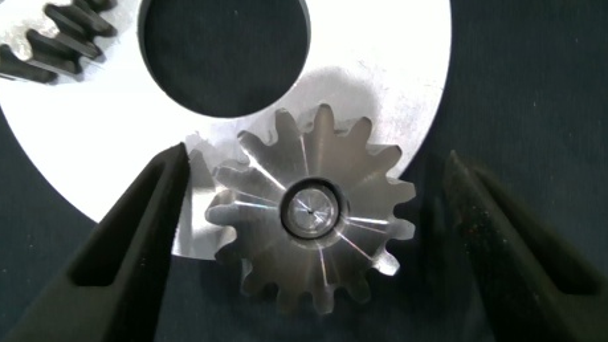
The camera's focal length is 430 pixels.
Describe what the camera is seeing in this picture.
A metal gear sits between two dark gripper fingers, over the edge of a bright, rounded plate with a large round hole. Part of another toothed metal piece shows in the top left corner. The surface underneath is dark.
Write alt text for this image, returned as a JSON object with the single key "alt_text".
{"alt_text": "A metal gear between two dark gripper fingers, over the edge of a bright rounded plate with a round hole, on a dark surface."}
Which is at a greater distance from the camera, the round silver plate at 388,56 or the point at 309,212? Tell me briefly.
It would be the round silver plate.
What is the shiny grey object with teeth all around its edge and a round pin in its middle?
A metal gear
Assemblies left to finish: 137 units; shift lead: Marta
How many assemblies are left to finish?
137 units
